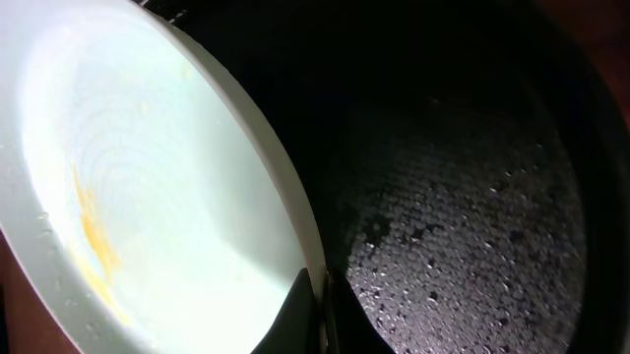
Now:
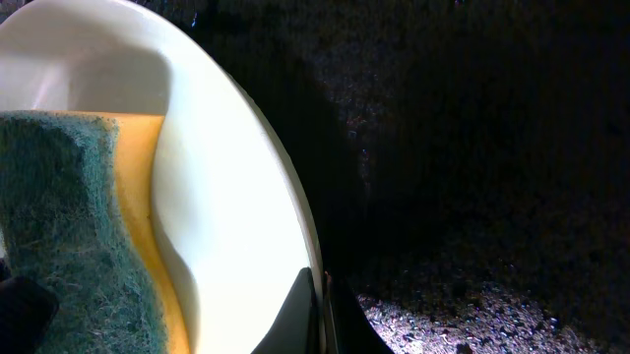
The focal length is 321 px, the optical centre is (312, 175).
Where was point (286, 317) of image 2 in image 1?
on the gripper
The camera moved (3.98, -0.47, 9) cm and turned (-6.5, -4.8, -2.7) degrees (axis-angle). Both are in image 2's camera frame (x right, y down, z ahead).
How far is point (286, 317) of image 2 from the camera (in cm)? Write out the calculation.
Match in image 1: it moves with the camera, so can't triangulate
Depth ~ 6.5 cm
